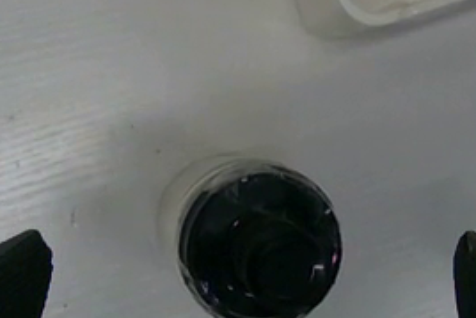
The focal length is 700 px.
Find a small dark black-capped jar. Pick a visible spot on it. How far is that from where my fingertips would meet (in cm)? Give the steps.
Where the fingertips would meet: pixel (246, 241), depth ≈ 14.9 cm
Small dark black-capped jar: pixel (249, 228), depth ≈ 22.7 cm
Ahead = object depth − fingertip depth = 22.7 − 14.9 = 7.8 cm
Right of the fingertips ≈ -0.2 cm
Down from the fingertips ≈ 0.5 cm
Total distance = √(ahead² + right² + down²) = √(7.8² + (-0.2)² + 0.5²) = 7.8 cm
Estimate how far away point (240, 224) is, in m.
0.229
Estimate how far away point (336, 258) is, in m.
0.244
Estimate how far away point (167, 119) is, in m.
0.339
